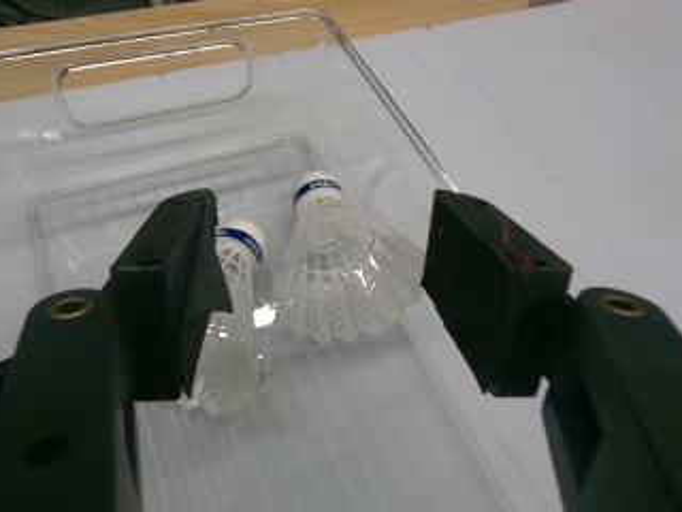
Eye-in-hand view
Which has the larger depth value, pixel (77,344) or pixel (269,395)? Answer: pixel (269,395)
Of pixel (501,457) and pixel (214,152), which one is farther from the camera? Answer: pixel (214,152)
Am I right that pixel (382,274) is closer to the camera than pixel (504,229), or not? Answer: no
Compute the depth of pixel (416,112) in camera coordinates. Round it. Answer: 0.30 m
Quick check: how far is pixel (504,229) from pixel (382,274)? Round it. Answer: 0.11 m
